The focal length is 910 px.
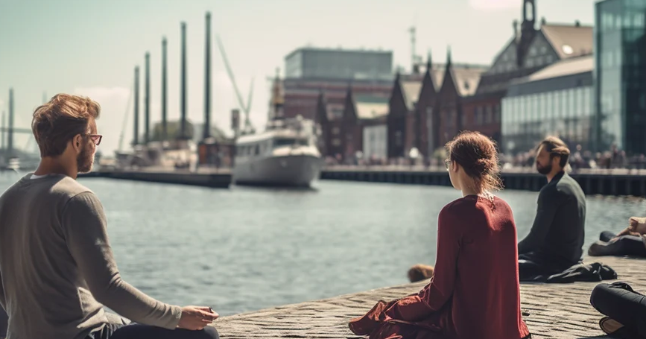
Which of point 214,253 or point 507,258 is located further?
point 214,253

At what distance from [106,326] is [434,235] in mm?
24973

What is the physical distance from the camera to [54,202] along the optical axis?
4271 millimetres

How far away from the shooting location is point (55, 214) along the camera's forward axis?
4284mm

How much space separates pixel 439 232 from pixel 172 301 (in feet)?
36.8

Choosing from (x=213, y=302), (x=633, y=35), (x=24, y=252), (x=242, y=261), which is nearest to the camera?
(x=24, y=252)

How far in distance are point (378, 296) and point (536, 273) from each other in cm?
169

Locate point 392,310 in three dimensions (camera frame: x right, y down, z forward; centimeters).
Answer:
(45, 92, 598)

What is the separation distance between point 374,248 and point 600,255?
13356mm

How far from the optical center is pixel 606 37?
65.3 metres

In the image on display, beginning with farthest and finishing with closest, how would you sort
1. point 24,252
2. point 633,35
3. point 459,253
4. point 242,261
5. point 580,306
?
point 633,35 > point 242,261 > point 580,306 > point 459,253 > point 24,252

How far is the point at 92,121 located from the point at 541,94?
76.5 meters

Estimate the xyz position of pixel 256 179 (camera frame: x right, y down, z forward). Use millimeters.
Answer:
(-5499, 802, 75836)

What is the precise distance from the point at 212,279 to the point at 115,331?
14.6 metres

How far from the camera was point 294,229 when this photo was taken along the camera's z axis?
32909 millimetres

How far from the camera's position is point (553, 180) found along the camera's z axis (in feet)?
28.8

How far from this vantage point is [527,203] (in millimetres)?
44122

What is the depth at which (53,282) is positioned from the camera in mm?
4419

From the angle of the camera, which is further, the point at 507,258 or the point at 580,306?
the point at 580,306

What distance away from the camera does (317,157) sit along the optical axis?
72.3 meters

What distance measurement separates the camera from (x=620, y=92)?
6383 cm

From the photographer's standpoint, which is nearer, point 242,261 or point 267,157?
point 242,261

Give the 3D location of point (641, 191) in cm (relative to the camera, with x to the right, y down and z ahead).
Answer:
(1649, 116, 4695)
